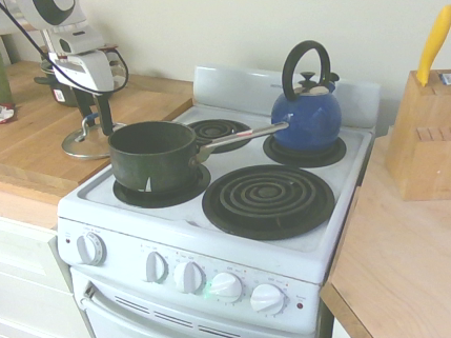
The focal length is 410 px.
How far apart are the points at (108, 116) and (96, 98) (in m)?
0.048
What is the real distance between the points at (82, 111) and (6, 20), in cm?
25.8
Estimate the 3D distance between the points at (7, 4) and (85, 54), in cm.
13.7
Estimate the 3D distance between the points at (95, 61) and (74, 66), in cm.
7.8
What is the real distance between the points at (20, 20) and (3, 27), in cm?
3.8
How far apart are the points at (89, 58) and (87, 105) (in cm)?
17.7
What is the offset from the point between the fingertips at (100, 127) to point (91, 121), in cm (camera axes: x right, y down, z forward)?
-2.8, -1.8, 2.2
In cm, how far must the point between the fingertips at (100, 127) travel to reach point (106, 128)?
5.1
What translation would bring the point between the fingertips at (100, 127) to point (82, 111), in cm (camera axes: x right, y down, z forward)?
-3.9, -3.7, 0.0
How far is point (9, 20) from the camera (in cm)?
65.4
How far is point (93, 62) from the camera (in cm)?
74.6
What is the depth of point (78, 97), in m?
0.877
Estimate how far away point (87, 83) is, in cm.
78.0
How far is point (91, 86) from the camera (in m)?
0.773
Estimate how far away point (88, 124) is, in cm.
91.1
